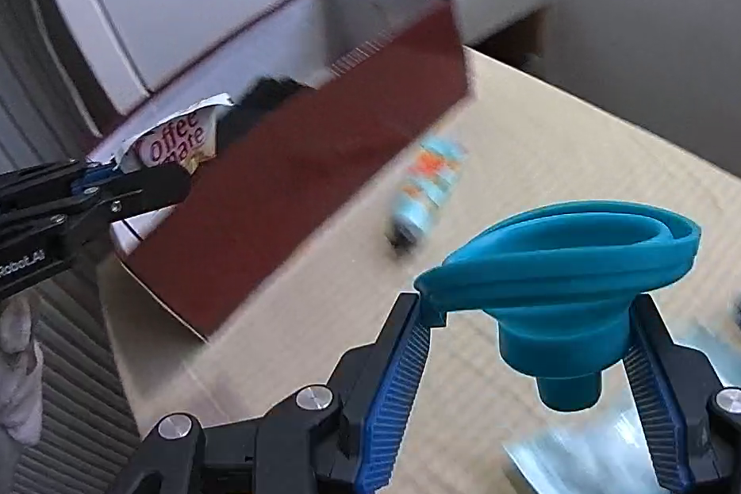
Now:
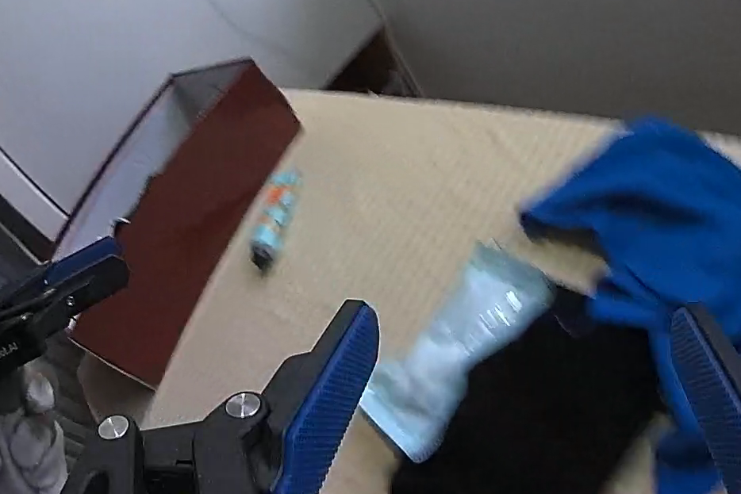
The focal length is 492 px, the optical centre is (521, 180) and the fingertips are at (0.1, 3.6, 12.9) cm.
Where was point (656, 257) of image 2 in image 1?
out of view
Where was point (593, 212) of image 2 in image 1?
out of view
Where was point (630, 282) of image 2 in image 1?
out of view
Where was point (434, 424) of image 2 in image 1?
out of view
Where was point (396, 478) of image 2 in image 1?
out of view
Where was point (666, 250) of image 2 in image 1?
out of view
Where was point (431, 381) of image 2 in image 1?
[630, 475]
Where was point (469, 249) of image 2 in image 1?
[680, 324]
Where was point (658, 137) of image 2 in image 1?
out of view
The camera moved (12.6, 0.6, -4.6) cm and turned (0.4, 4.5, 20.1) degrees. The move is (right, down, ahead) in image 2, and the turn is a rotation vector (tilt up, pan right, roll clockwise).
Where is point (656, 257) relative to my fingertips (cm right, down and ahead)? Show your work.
Match in image 1: out of view, so can't triangulate
Estimated depth: about 26.2 cm
Right of the camera: about 7.4 cm
Down from the camera: about 4.2 cm
Offset = (right, down, depth) - fingertips = (7.4, 4.2, 26.2) - (0.1, 3.6, 12.9) = (7.3, 0.6, 13.3) cm
Between the fingers? no
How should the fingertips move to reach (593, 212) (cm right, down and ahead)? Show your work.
Match in image 1: out of view, so can't triangulate
Estimated depth: about 28.8 cm
Right of the camera = (x - centre x) * depth / focal length = (593 - 521) * 28.8 / 492 = 4.2 cm
Down from the camera = (y - centre y) * depth / focal length = (212 - 180) * 28.8 / 492 = 1.9 cm
Offset = (right, down, depth) - fingertips = (4.2, 1.9, 28.8) - (0.1, 3.6, 12.9) = (4.1, -1.7, 15.9) cm
Between the fingers? no
